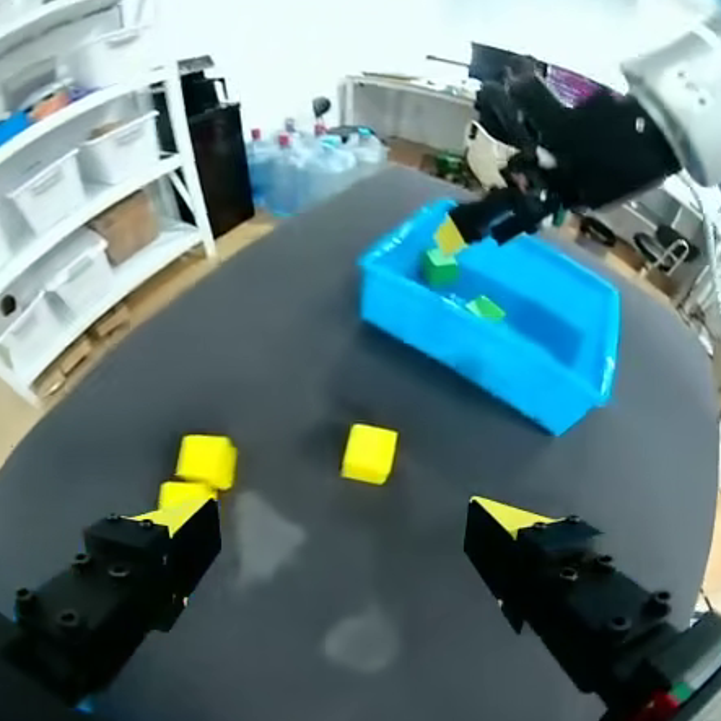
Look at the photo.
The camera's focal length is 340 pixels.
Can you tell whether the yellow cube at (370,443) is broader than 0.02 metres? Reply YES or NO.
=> YES
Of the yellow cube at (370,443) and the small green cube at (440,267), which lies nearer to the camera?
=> the yellow cube
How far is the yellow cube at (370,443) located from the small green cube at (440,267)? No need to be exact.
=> approximately 8 inches
